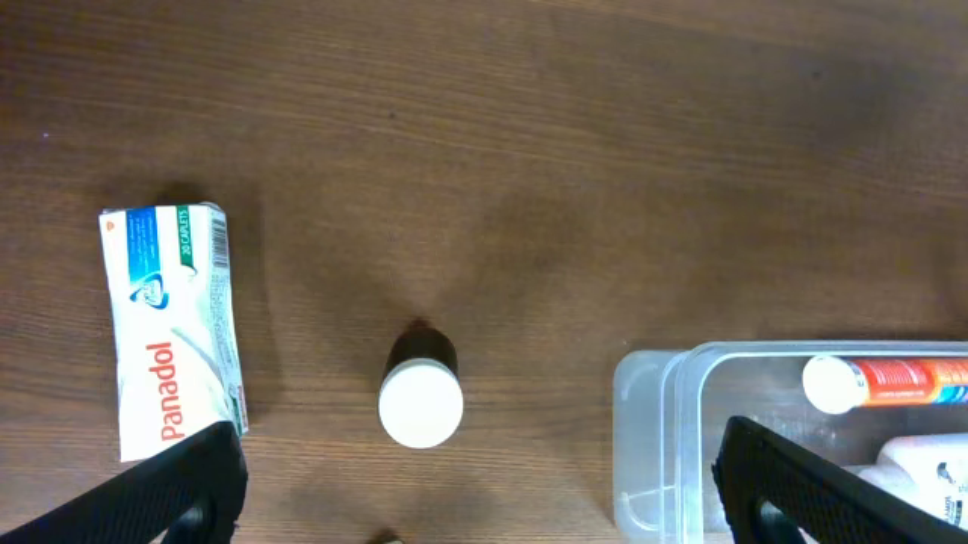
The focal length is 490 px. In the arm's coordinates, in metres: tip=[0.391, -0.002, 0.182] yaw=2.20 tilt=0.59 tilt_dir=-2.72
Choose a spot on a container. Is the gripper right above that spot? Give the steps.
Container: at (684, 390)
Where the gripper would land: (451, 395)
Gap right in the image ≈ 0.102 m
Gap up in the image ≈ -0.001 m
Image right, in the arm's axes = (cos(yaw), sin(yaw)) = (cos(2.20), sin(2.20)) = (-0.589, 0.808)
Image up, in the arm's axes = (-sin(yaw), cos(yaw)) = (-0.808, -0.589)
Move = gap right * image right + gap up * image up = 0.102 * (-0.589, 0.808) + (-0.001) * (-0.808, -0.589) = (-0.059, 0.083) m
Target = tip + move = (0.391, -0.002) + (-0.059, 0.083) = (0.332, 0.081) m
Distance to move = sqrt((-0.059)^2 + 0.083^2) = 0.102 m
Lined up (within 0.02 m)? 0.102 >= 0.02, so no
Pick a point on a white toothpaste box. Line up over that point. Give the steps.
White toothpaste box: at (167, 241)
Where the gripper would land: (451, 395)
Gap right in the image ≈ -0.135 m
Gap up in the image ≈ 0.065 m
Image right, in the arm's axes = (cos(yaw), sin(yaw)) = (cos(2.20), sin(2.20)) = (-0.589, 0.808)
Image up, in the arm's axes = (-sin(yaw), cos(yaw)) = (-0.808, -0.589)
Move = gap right * image right + gap up * image up = -0.135 * (-0.589, 0.808) + 0.065 * (-0.808, -0.589) = (0.027, -0.147) m
Target = tip + move = (0.391, -0.002) + (0.027, -0.147) = (0.418, -0.149) m
Distance to move = sqrt(0.027^2 + (-0.147)^2) = 0.149 m
Lined up before moving (within 0.02 m)? 0.149 >= 0.02, so no
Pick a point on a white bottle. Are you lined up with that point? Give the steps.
White bottle: at (918, 470)
Where the gripper would land: (451, 395)
Gap right in the image ≈ 0.287 m
Gap up in the image ≈ -0.057 m
Image right, in the arm's axes = (cos(yaw), sin(yaw)) = (cos(2.20), sin(2.20)) = (-0.589, 0.808)
Image up, in the arm's axes = (-sin(yaw), cos(yaw)) = (-0.808, -0.589)
Move = gap right * image right + gap up * image up = 0.287 * (-0.589, 0.808) + (-0.057) * (-0.808, -0.589) = (-0.123, 0.265) m
Target = tip + move = (0.391, -0.002) + (-0.123, 0.265) = (0.268, 0.263) m
Distance to move = sqrt((-0.123)^2 + 0.265^2) = 0.292 m
Lined up (within 0.02 m)? 0.292 >= 0.02, so no
